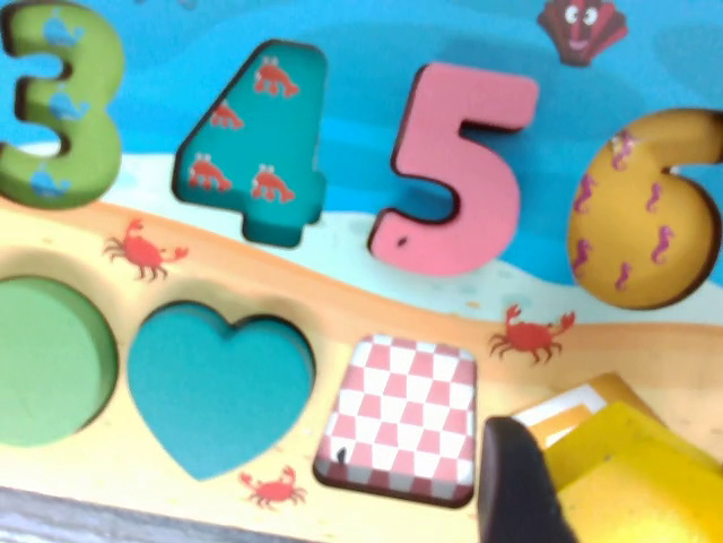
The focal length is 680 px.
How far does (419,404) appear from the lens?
0.467ft

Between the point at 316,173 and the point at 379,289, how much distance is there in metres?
0.03

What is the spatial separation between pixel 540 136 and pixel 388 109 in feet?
0.10

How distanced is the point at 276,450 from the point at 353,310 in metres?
0.04

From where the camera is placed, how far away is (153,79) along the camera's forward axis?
0.13m

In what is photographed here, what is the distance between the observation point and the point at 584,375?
140 mm

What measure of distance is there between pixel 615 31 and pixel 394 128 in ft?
0.14

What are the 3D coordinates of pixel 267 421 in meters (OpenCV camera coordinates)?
(-0.018, 0.029, 0.141)

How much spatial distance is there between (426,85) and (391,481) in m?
0.08

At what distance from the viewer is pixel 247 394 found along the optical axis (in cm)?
14.0

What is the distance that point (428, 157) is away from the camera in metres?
0.13

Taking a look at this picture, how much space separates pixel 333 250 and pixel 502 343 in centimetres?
3.9

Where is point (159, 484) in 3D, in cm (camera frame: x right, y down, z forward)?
(-4.1, 4.4, 14.8)

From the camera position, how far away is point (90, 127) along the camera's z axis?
0.13m

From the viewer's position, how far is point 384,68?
0.13 m

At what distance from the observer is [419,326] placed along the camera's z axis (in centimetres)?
13.9

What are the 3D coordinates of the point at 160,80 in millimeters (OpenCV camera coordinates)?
(-36, -38, 131)

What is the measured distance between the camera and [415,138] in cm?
13.0
